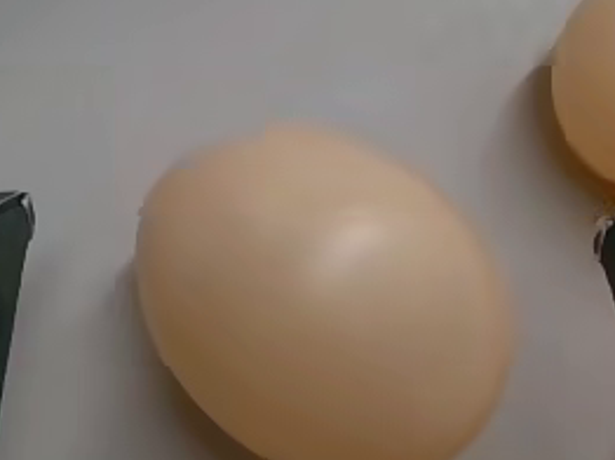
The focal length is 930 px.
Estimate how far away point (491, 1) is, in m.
0.166
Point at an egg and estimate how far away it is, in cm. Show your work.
Position in the image: (325, 306)
Opposite edges: (183, 163), (465, 445)
Size in the image = sqrt((465 - 183)^2 + (445 - 163)^2) = 399 px
True size ≈ 4.6 cm
Distance = focal length * true size / size in the image = 930 * 4.6 / 399 = 10.7 cm
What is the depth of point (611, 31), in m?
0.137
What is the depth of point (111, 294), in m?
0.123
